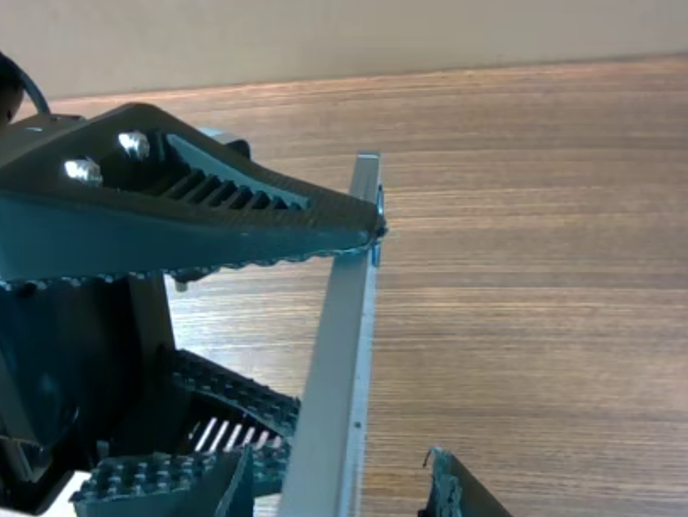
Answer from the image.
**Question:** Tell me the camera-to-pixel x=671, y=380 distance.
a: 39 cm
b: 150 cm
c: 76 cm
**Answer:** a

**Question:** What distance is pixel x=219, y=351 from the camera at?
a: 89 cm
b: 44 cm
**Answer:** b

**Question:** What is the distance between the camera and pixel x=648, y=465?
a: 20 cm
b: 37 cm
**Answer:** b

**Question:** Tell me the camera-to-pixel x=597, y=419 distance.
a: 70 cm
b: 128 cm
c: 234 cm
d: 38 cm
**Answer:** d

